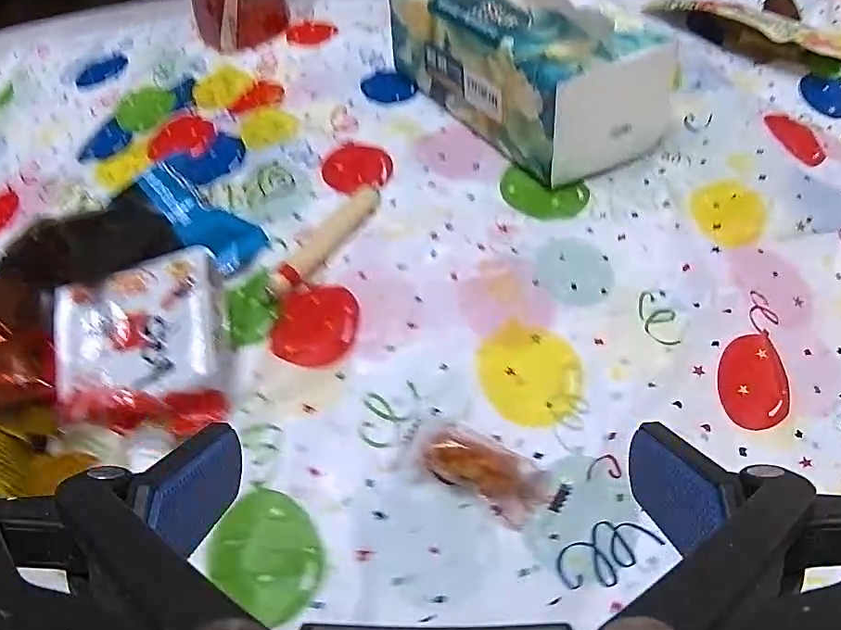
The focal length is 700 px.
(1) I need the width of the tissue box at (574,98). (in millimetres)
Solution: Roughly 81 millimetres
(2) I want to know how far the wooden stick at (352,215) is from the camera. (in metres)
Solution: Roughly 0.342 metres
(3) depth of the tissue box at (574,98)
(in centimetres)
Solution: Roughly 32.1 centimetres
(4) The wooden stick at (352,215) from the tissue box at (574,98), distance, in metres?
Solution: Roughly 0.122 metres
